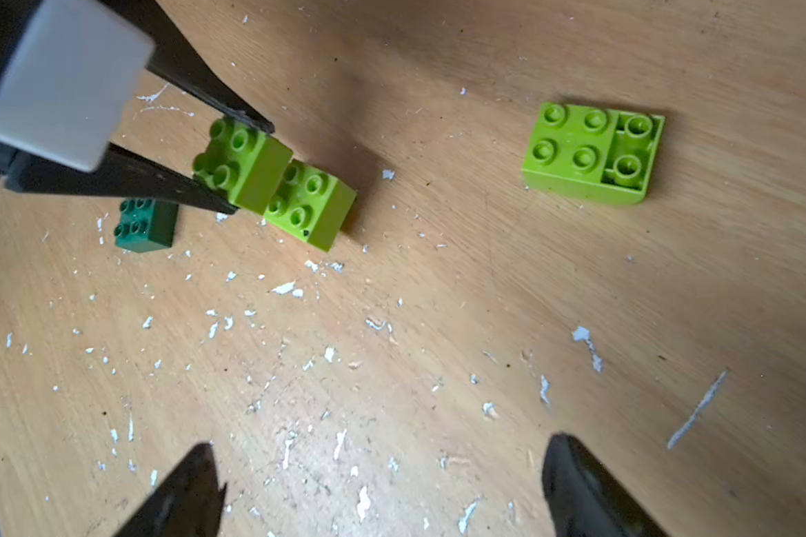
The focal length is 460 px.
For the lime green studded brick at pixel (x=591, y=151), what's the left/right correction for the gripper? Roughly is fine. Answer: Right 85 mm.
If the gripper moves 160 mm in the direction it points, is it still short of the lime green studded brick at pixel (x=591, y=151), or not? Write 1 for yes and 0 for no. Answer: 0
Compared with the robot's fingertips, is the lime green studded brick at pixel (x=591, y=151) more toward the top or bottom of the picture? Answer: Top.
